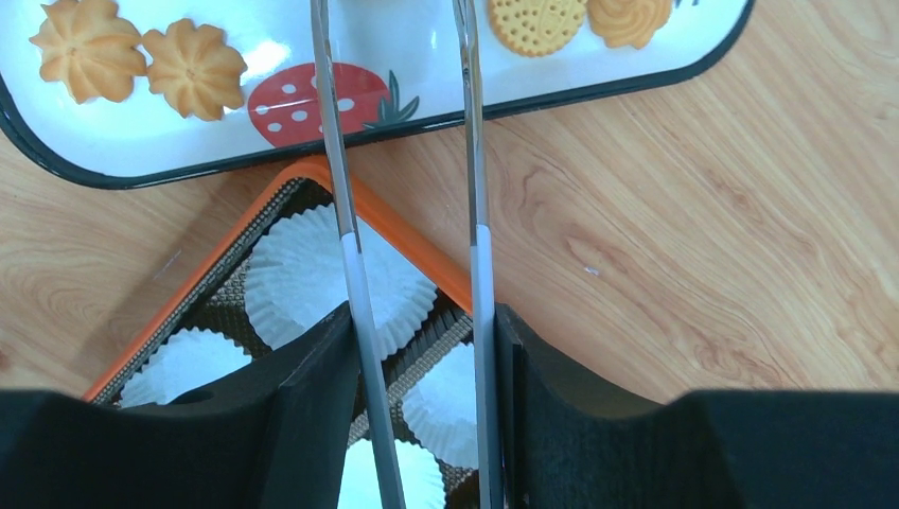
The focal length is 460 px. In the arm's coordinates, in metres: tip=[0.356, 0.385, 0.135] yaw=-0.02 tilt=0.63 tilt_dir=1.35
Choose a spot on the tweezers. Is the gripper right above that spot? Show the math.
Tweezers: pixel (354, 264)
Spot straight below the gripper: (415, 269)
Error right in the image ≈ -0.022 m
Error up in the image ≈ 0.019 m
Image right, in the arm's axes = (cos(yaw), sin(yaw)) = (cos(-0.02), sin(-0.02)) = (1.000, -0.020)
Image up, in the arm's axes = (-sin(yaw), cos(yaw)) = (0.020, 1.000)
Move = error right × image right + error up × image up = -0.022 × (1.000, -0.020) + 0.019 × (0.020, 1.000) = (-0.022, 0.019) m
New position = tip + move = (0.356, 0.385) + (-0.022, 0.019) = (0.334, 0.404) m
Distance to move = √((-0.022)² + 0.019²) = 0.029 m
Lined up (within 0.02 m)? 0.029 ≥ 0.02, so no
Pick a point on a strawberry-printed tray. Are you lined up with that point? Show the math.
Strawberry-printed tray: pixel (113, 145)
Spot straight below the gripper: (415, 269)
Error right in the image ≈ -0.136 m
Error up in the image ≈ 0.052 m
Image right, in the arm's axes = (cos(yaw), sin(yaw)) = (cos(-0.02), sin(-0.02)) = (1.000, -0.020)
Image up, in the arm's axes = (-sin(yaw), cos(yaw)) = (0.020, 1.000)
Move = error right × image right + error up × image up = -0.136 × (1.000, -0.020) + 0.052 × (0.020, 1.000) = (-0.135, 0.055) m
New position = tip + move = (0.356, 0.385) + (-0.135, 0.055) = (0.221, 0.440) m
Distance to move = √((-0.135)² + 0.055²) = 0.146 m
Lined up (within 0.02 m)? 0.146 ≥ 0.02, so no
